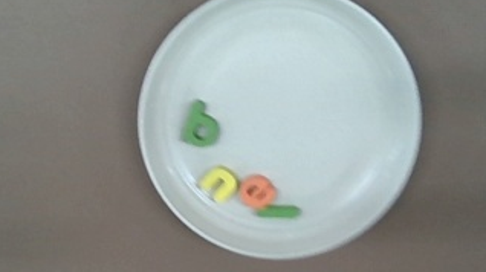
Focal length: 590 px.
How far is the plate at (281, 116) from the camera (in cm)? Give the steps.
Physical span ≈ 19.9 cm
Opposite edges: (181, 219), (378, 21)
Span in the image = √((378 − 181)² + (219 − 21)²) = 279 px
Depth = focal length × physical span ÷ span in the image = 590 × 19.9 ÷ 279 = 42.1 cm
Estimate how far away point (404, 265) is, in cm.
47.4
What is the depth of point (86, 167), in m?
0.463
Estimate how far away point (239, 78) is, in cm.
43.1
